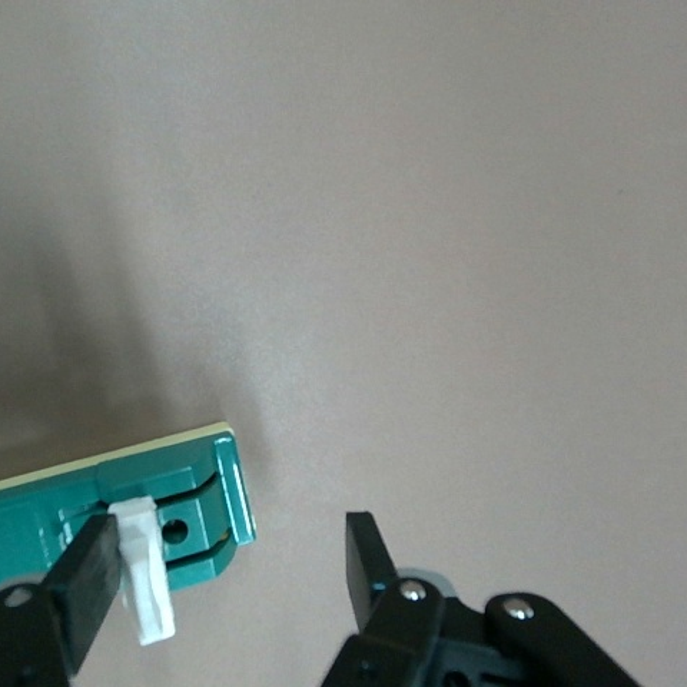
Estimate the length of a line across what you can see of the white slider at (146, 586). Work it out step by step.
Actual size ~ 4.1 cm
Edge pixels: (132, 500), (155, 641)
Size in the image = sqrt((155 - 132)**2 + (641 - 500)**2) = 143 px
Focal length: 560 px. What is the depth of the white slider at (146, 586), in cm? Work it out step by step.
Distance = focal length * actual size / size in the image = 560 * 4.1 / 143 = 16.1 cm
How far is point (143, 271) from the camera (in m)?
0.224
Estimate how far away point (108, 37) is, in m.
0.219
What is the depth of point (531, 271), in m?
0.266
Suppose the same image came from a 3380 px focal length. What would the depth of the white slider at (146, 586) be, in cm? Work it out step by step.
Distance = focal length * actual size / size in the image = 3380 * 4.1 / 143 = 96.9 cm
